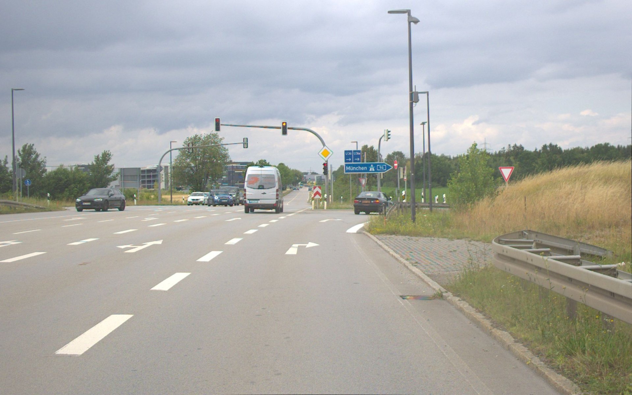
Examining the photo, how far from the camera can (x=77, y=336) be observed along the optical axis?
38.3ft

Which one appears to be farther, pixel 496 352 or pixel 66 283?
pixel 66 283

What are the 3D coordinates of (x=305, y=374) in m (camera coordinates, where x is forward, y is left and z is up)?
(9.30, 0.07, -1.48)

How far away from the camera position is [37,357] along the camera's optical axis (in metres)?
10.2

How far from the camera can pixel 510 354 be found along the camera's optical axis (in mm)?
10350

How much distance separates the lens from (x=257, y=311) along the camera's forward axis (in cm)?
1412

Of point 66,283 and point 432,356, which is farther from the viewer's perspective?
point 66,283

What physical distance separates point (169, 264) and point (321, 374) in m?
13.3

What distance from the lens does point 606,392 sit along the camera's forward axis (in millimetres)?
7980

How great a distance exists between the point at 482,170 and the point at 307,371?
37.5 metres

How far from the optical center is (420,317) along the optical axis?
13.6m

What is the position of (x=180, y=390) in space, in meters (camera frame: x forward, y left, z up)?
(8.59, 1.01, -1.49)

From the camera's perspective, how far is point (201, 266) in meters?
21.5

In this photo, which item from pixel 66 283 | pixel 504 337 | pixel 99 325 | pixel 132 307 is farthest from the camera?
pixel 66 283

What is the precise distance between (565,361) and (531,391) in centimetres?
50

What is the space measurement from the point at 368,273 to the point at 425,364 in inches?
407

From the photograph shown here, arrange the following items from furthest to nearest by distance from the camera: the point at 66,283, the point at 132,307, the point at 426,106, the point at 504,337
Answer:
the point at 426,106 > the point at 66,283 > the point at 132,307 > the point at 504,337

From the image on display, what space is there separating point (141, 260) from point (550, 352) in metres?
14.7

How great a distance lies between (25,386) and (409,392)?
296cm

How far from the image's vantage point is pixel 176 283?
18.0 meters

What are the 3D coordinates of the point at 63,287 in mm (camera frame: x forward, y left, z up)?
(17135, 3802, -1415)

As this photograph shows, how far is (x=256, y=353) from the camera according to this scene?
415 inches

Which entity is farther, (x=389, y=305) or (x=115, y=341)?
(x=389, y=305)
